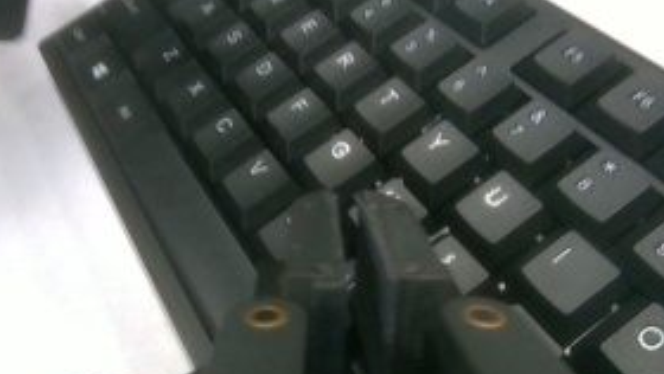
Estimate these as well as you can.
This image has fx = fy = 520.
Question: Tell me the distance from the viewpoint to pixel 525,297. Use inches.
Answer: About 4.1 inches

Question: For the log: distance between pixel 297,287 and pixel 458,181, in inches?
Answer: About 2.4 inches

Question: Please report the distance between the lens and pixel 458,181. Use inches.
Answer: About 4.7 inches

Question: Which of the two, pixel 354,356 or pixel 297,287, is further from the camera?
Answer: Pixel 354,356

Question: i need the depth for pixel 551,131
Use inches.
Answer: About 4.7 inches

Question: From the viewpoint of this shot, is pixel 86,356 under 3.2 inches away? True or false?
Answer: False

